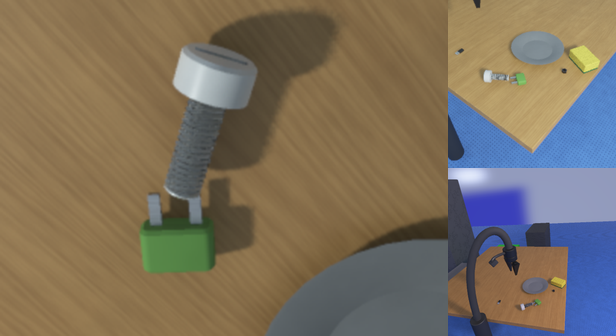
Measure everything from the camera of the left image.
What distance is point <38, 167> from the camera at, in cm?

39

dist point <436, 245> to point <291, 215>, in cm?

8

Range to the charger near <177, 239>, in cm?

39

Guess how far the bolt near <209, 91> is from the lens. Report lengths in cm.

33

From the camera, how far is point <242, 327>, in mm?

433

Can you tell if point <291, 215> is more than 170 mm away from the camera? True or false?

True

